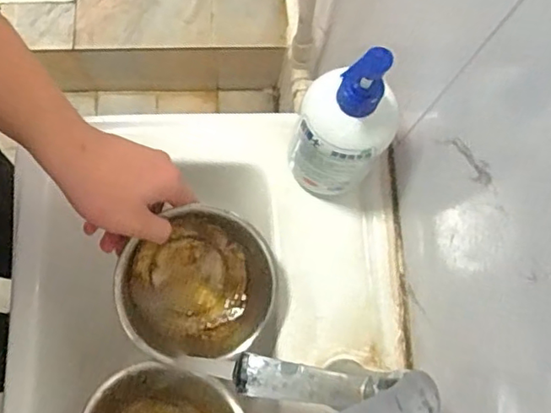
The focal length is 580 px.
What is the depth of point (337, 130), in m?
0.440
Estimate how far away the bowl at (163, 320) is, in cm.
51.9
